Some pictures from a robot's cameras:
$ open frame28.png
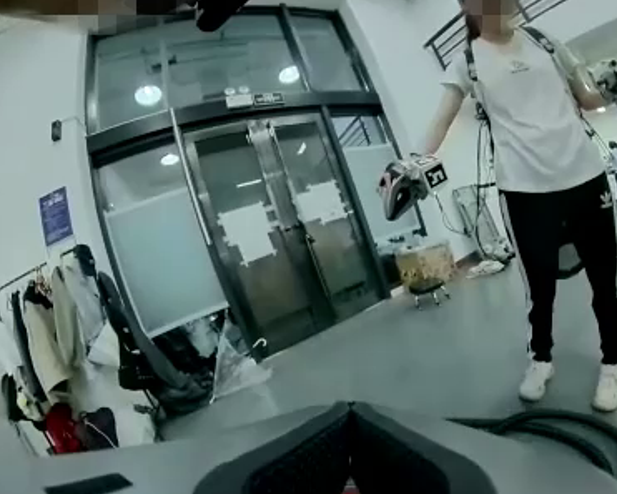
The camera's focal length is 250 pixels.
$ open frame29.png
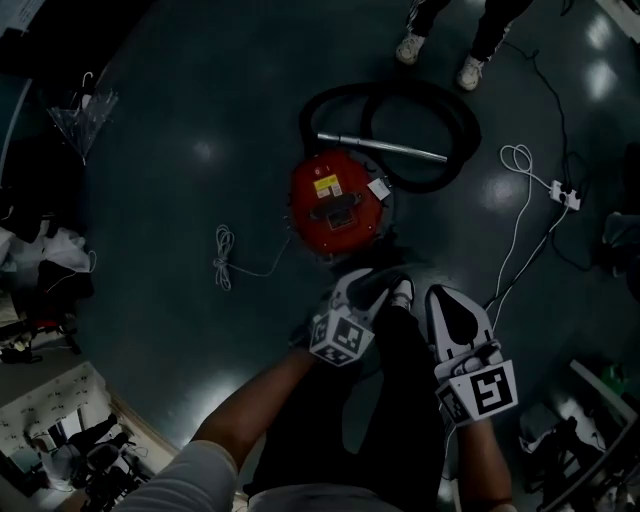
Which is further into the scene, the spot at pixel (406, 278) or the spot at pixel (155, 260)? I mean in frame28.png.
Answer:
spot at pixel (406, 278)
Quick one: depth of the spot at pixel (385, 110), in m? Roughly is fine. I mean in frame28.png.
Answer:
3.2
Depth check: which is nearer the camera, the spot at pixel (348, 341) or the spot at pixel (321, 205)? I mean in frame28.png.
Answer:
spot at pixel (348, 341)
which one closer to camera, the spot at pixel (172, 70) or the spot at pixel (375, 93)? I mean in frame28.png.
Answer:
spot at pixel (172, 70)
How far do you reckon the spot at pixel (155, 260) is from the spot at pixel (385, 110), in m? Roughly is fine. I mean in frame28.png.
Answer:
3.3
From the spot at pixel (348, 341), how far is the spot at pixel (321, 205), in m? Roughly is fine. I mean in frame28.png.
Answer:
1.5
